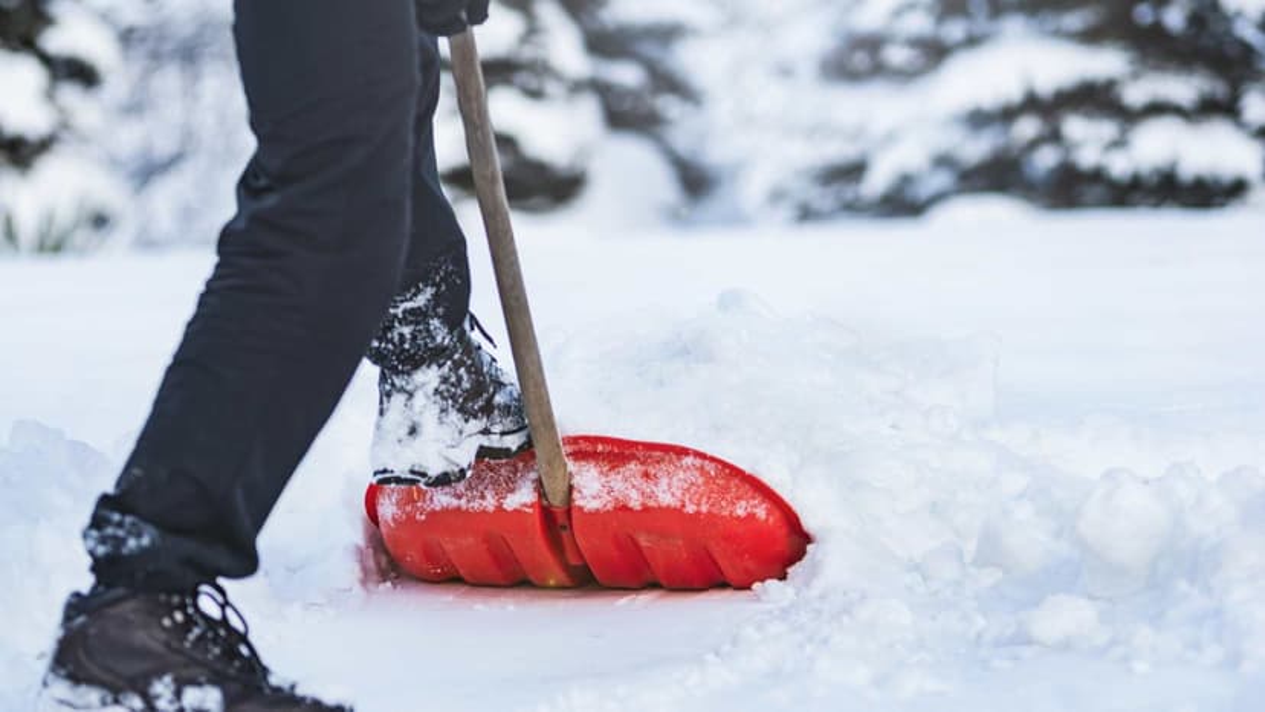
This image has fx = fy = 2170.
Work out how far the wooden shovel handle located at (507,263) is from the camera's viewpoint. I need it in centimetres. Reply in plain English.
From the lens, the wooden shovel handle located at (507,263) is about 233.8 centimetres away.
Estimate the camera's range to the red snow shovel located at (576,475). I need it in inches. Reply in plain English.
In camera coordinates, the red snow shovel located at (576,475) has a depth of 99.2 inches.
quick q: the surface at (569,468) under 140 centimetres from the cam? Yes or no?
No
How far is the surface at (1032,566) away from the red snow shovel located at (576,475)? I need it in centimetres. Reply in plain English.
In the real scene, the surface at (1032,566) and the red snow shovel located at (576,475) are separated by 54.2 centimetres, point to point.
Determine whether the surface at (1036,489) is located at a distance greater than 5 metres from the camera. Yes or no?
No
